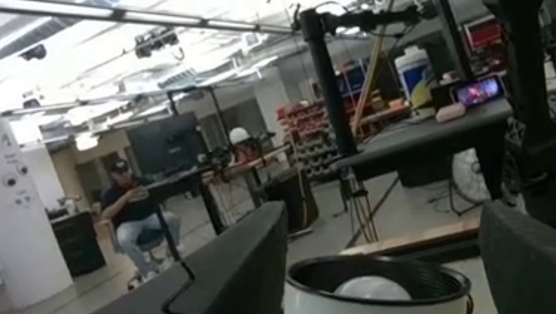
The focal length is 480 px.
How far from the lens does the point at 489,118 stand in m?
1.19

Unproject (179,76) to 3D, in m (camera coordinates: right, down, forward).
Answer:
(-0.988, -0.826, 5.065)

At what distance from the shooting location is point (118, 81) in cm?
510.1

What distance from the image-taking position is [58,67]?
511.0 centimetres

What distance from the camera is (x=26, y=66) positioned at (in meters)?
5.07

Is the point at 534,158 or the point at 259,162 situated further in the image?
the point at 259,162

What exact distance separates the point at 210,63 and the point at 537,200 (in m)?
4.63

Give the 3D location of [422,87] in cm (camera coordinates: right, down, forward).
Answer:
(52.6, -25.3, 168.3)

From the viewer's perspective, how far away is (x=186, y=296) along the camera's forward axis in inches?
2.60

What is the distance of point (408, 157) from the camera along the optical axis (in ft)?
4.21

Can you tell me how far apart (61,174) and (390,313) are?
17.725 ft

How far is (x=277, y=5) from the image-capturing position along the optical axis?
4.86 m

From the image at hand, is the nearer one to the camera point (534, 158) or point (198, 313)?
point (198, 313)

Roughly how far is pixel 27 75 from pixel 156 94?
4.103 feet

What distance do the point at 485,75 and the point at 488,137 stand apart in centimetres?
26.1

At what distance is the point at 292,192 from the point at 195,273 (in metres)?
3.69

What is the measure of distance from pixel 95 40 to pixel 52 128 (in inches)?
38.56

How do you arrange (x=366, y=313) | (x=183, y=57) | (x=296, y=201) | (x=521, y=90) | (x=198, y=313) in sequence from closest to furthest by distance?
(x=198, y=313)
(x=366, y=313)
(x=521, y=90)
(x=296, y=201)
(x=183, y=57)

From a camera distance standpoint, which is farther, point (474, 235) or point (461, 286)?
point (474, 235)

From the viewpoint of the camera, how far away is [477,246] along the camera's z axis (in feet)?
2.39

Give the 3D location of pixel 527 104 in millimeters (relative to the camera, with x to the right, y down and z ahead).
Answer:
(330, -69, 598)

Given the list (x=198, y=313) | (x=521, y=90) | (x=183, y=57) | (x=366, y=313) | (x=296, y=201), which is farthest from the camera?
(x=183, y=57)

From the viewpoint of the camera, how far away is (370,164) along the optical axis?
132.2cm
